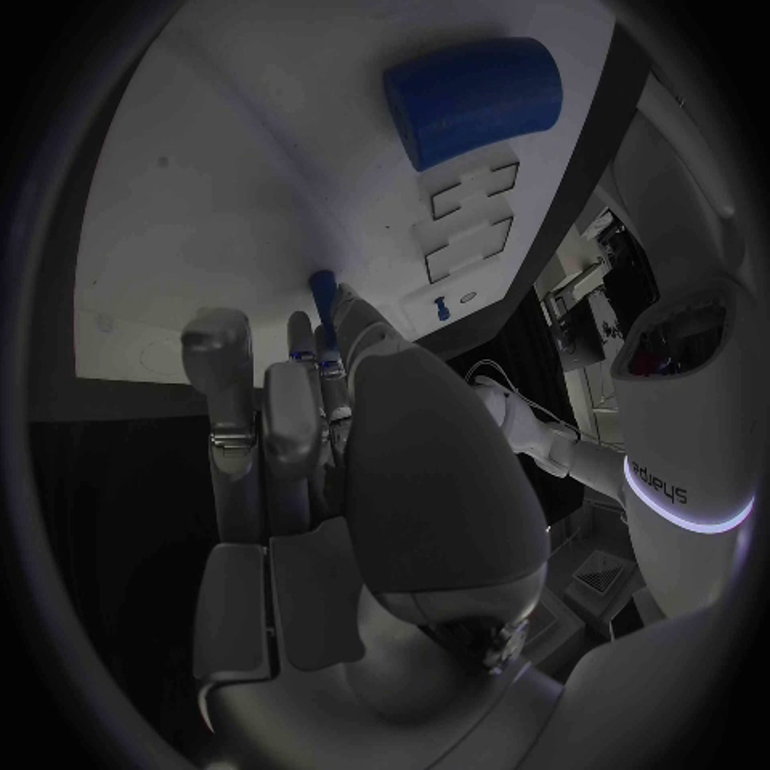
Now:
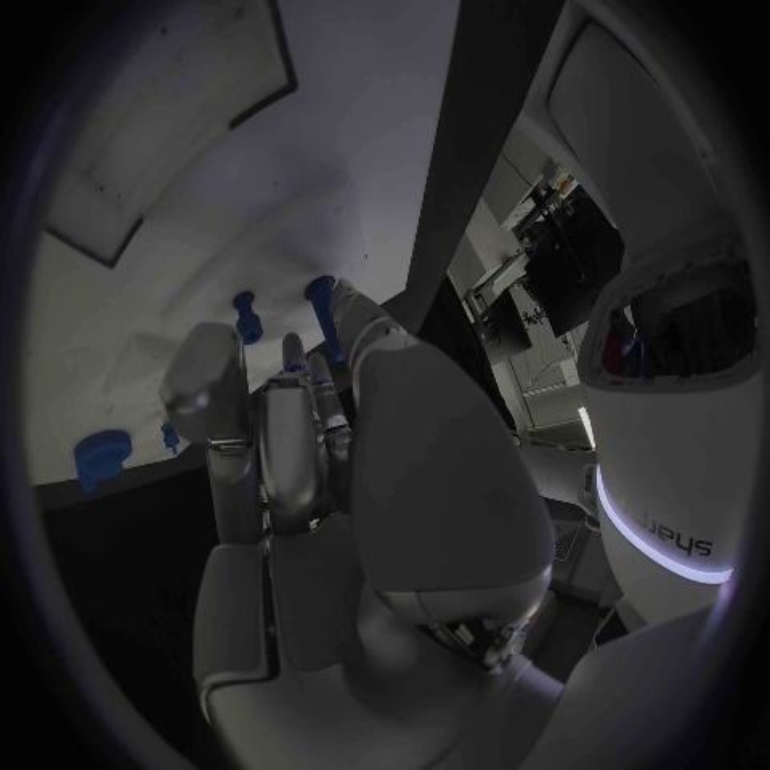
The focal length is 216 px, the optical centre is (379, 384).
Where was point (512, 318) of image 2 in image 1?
[588, 327]
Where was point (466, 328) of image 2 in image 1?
[543, 330]
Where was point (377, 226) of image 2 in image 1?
[500, 270]
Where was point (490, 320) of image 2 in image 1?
[567, 325]
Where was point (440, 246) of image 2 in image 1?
[529, 274]
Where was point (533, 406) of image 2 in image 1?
[602, 424]
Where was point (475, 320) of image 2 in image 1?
[552, 323]
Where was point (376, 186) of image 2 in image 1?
[505, 256]
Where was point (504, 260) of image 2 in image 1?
[585, 267]
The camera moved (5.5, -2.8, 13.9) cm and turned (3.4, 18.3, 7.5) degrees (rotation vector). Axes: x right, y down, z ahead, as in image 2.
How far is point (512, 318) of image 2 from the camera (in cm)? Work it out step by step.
Match in image 1: (588, 327)
Lens distortion: too large to triangulate
Depth by eye ~ 128.2 cm
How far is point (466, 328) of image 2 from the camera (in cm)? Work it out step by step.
Match in image 1: (543, 330)
Lens distortion: too large to triangulate
Depth by eye ~ 131.1 cm
